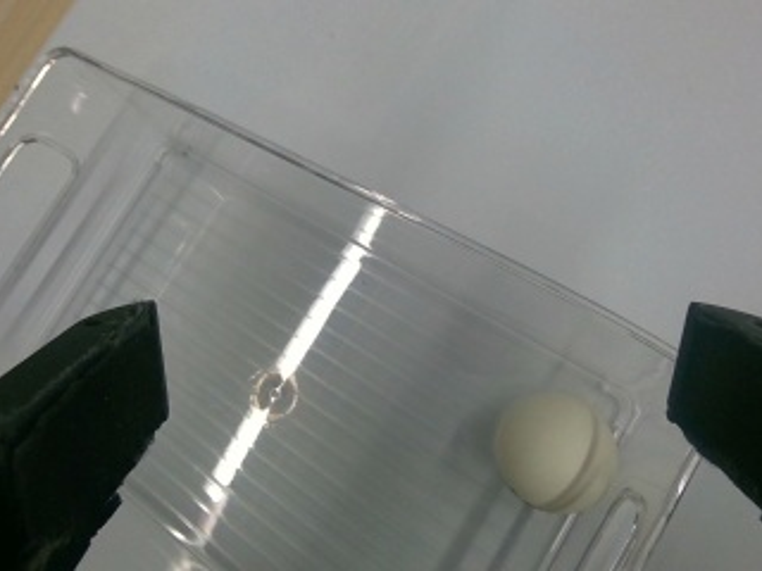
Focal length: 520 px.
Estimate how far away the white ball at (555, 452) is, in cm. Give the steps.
True span ≈ 4.0 cm
Opposite edges: (494, 452), (617, 452)
Span in pixels = 617 - 494 = 123 px
Depth = focal length · true span / span in pixels = 520 · 4.0 / 123 = 16.9 cm
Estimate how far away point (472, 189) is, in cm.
23.5
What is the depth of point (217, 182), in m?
0.264
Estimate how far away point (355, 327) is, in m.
0.232
